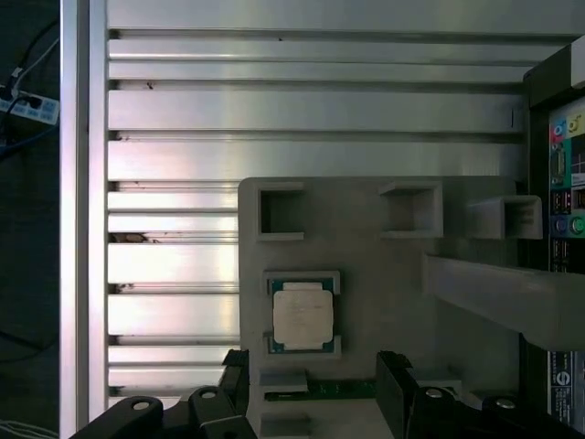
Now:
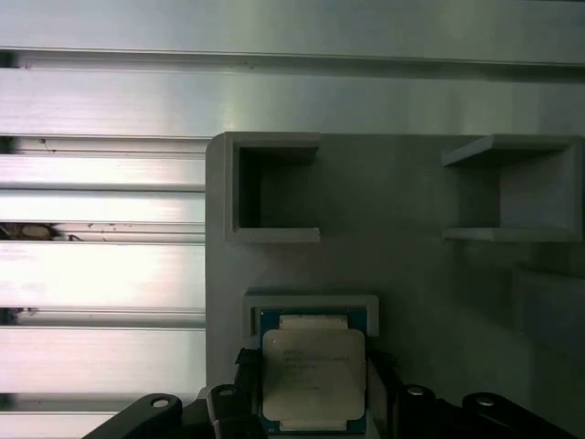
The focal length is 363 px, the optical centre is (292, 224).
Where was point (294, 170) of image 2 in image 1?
[290, 198]
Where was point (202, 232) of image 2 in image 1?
[235, 236]
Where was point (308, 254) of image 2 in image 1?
[298, 248]
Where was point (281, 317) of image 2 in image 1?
[284, 284]
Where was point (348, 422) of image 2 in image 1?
[323, 343]
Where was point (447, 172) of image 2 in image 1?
[381, 198]
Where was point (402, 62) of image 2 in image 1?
[353, 131]
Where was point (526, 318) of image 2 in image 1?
[428, 284]
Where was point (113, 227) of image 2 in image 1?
[180, 234]
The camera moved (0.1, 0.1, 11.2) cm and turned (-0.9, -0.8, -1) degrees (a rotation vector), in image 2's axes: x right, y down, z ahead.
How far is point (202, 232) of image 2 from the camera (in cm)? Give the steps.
Same point in image 1: (235, 236)
Lens distortion: small
With the camera's turn undone = (235, 236) rotated by (0.9, 0.8, 1) degrees = (240, 229)
Disparity in x = 240 - 202 = 38 px
Pixels from centre = 240 - 292 = -52 px
Depth = (focal length * move right - pixels from centre * move ahead) / disparity = (363 * 0.1 - (-52) * 11.2) / 38 = (36.3 - (-582.4)) / 38 = 618.7 / 38 = 16.3 cm
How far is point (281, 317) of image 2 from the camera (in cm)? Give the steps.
Same point in image 1: (284, 284)
Lens distortion: small
With the camera's turn undone = (284, 284) rotated by (0.9, 0.8, 1) degrees = (288, 278)
Disparity in y = 278 - 317 = -39 px
Pixels from centre = 278 - 224 = 54 px
Depth = (focal length * move down - pixels from centre * move ahead) / disparity = (363 * 0.1 - 54 * 11.2) / (-39) = (36.3 - 604.8) / (-39) = -568.5 / (-39) = 14.6 cm
